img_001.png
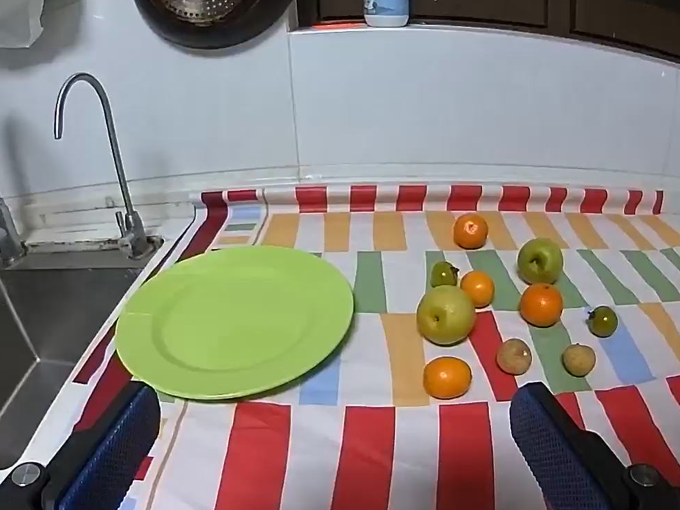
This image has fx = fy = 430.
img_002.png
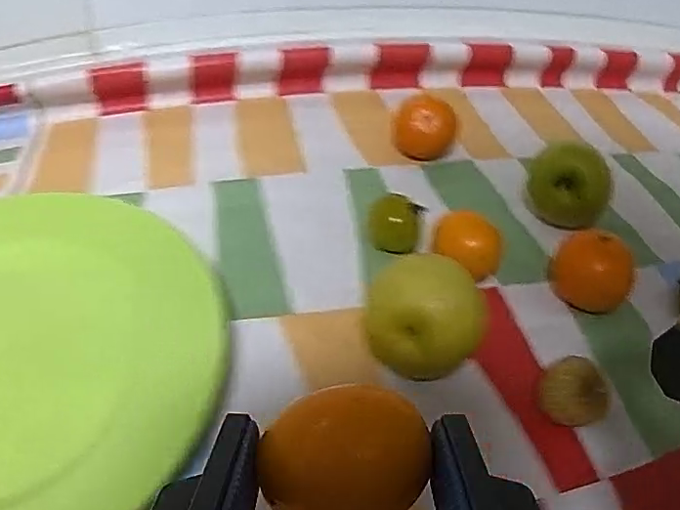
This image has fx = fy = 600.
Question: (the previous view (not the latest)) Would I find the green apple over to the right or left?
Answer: Right.

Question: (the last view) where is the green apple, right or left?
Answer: Right.

